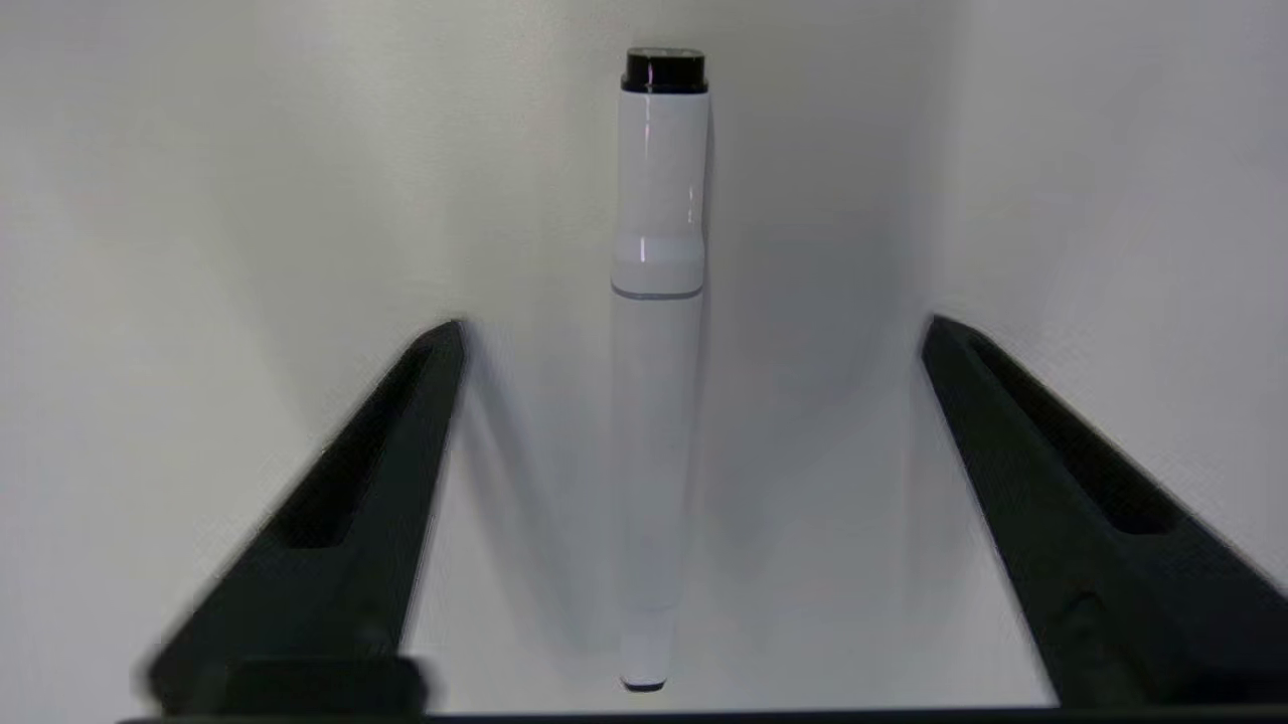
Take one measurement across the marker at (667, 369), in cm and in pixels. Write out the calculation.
True size ~ 1.7 cm
Edges: (612, 368), (698, 371)
Size in the image = sqrt((698 - 612)**2 + (371 - 368)**2) = 86 px
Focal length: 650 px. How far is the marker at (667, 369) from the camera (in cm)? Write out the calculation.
Depth = focal length * true size / size in the image = 650 * 1.7 / 86 = 12.8 cm
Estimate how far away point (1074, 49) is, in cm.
10.4
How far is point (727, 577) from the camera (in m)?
0.172
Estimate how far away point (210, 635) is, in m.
0.064
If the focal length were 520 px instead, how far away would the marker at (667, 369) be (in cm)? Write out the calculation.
Depth = focal length * true size / size in the image = 520 * 1.7 / 86 = 10.3 cm
